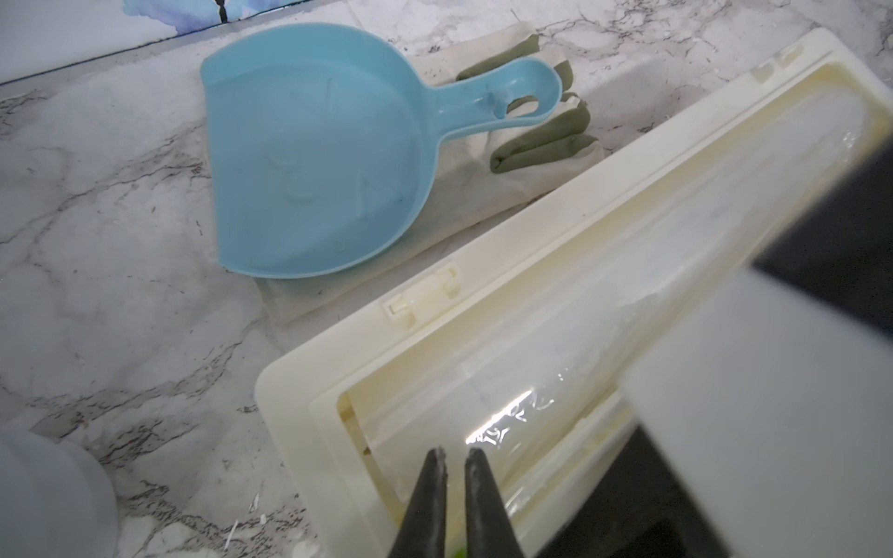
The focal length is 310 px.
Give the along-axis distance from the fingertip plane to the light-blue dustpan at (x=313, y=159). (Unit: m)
0.140
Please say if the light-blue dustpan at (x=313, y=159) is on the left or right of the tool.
left
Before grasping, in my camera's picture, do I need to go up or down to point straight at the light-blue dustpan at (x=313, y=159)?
up
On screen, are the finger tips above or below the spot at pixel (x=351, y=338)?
below
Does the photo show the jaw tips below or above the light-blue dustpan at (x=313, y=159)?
below
